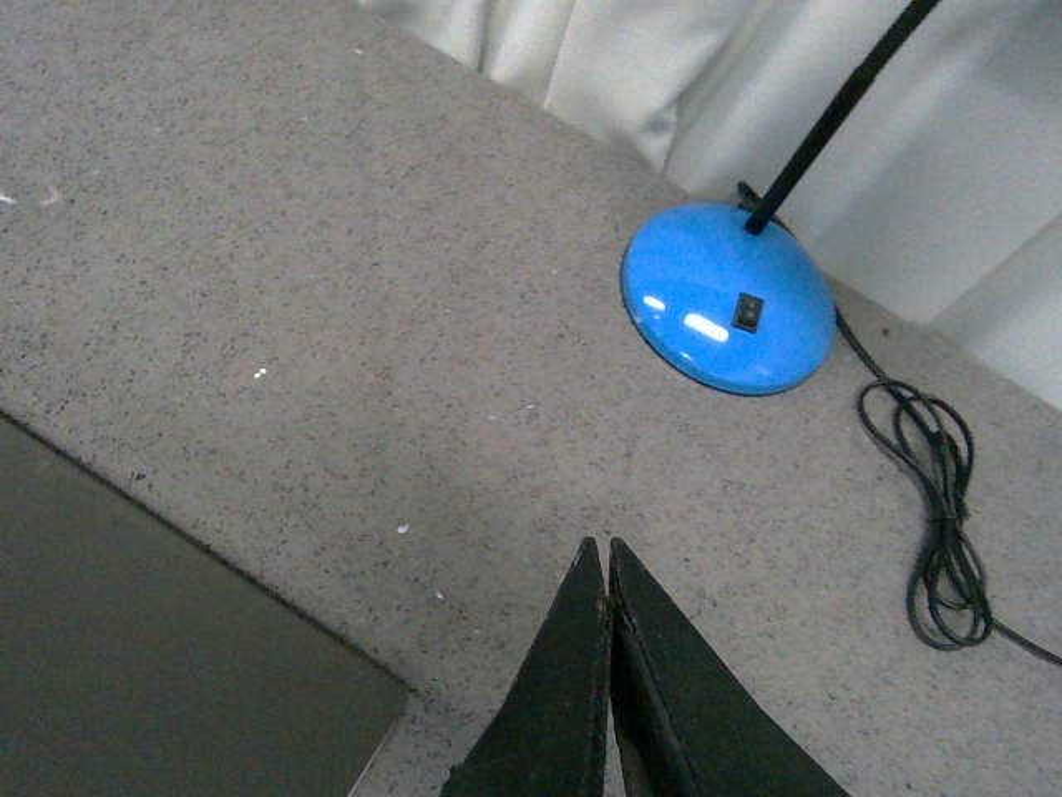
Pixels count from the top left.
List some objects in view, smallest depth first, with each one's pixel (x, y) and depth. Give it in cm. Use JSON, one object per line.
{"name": "gray flat panel", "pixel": [135, 661], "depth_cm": 25.1}
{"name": "white curtain", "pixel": [940, 198], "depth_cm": 37.6}
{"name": "blue desk lamp", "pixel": [727, 296], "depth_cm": 37.7}

